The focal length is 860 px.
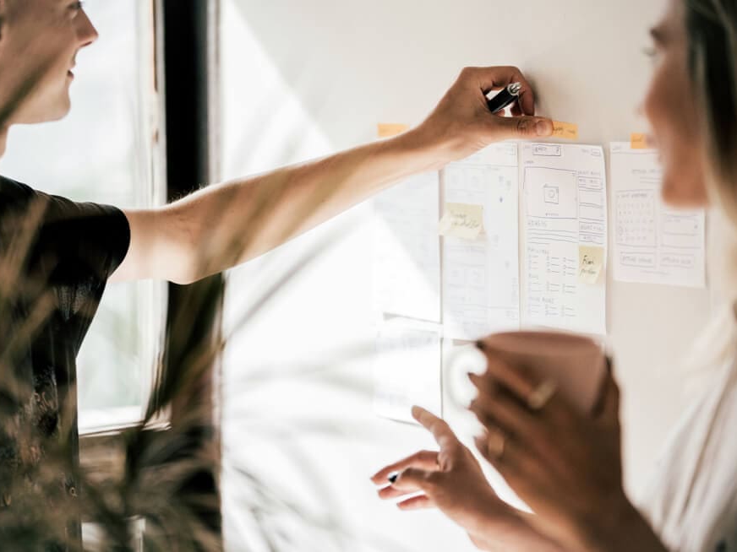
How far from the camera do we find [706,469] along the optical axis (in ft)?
3.46

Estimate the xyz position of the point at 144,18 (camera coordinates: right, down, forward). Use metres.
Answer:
(-0.75, -0.86, 2.88)

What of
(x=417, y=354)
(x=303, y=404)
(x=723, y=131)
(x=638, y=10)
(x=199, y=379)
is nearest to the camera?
(x=199, y=379)

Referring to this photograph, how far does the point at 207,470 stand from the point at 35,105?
1143 mm

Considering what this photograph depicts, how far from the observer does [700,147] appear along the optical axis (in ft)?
3.58

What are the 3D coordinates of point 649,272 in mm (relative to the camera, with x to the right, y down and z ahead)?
(492, -7, 1498)

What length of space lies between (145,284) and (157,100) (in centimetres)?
63

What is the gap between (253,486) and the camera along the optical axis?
694mm

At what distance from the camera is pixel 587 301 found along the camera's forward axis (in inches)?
64.3

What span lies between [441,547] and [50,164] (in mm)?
1708

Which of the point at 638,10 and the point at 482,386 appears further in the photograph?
the point at 638,10

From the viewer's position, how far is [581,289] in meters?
1.65

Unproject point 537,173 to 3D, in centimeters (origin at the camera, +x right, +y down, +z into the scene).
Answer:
(34, -21, 174)

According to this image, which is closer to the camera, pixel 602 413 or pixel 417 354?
pixel 602 413

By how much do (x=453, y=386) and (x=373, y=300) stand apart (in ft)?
1.20

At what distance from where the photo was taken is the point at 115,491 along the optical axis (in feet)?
2.17

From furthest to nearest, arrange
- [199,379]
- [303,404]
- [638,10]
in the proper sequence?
[303,404] → [638,10] → [199,379]

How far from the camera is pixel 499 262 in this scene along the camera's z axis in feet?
6.07

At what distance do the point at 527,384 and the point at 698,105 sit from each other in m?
0.42

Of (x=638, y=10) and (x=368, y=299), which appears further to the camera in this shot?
(x=368, y=299)

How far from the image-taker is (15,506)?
25.3 inches

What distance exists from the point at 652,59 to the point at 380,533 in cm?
146

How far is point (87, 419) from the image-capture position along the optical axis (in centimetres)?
271
